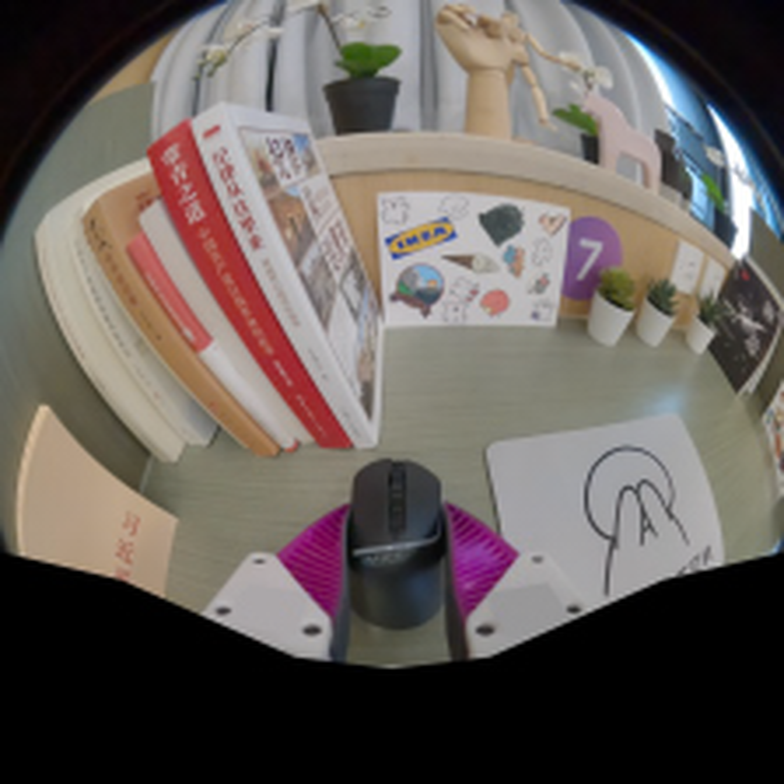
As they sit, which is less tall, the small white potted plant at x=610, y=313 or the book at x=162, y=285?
The small white potted plant.
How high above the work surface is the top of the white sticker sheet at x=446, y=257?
Roughly 5.4 inches.
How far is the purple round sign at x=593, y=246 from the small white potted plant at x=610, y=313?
Roughly 3.3 inches.
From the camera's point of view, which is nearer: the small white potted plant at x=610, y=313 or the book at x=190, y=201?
The book.
